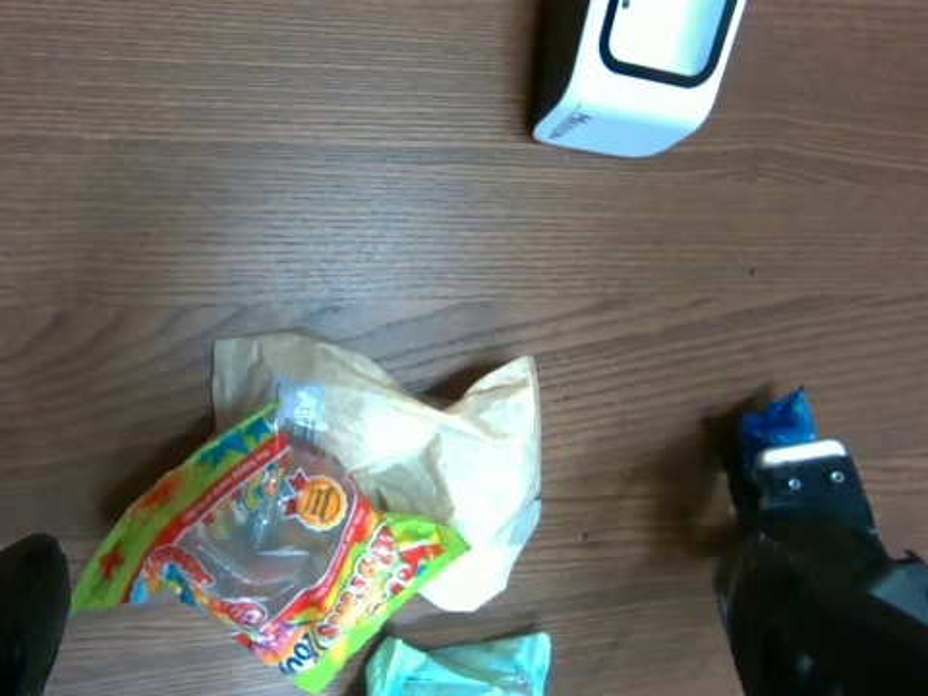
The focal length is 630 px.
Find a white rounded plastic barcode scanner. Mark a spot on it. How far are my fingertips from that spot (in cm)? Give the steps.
Where the fingertips would meet: at (382, 572), depth: about 9.5 cm
White rounded plastic barcode scanner: at (633, 51), depth: about 32.6 cm
Ahead = object depth - fingertip depth = 32.6 - 9.5 = 23.1 cm
Right of the fingertips: about 12.9 cm
Down from the fingertips: about -19.0 cm
Straight-line distance = sqrt(ahead^2 + right^2 + down^2) = sqrt(23.1^2 + 12.9^2 + (-19.0)^2) = 32.6 cm
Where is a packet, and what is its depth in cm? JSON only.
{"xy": [256, 534], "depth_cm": 29.1}
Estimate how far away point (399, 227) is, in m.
0.371
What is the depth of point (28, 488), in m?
0.330
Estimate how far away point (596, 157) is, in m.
0.399
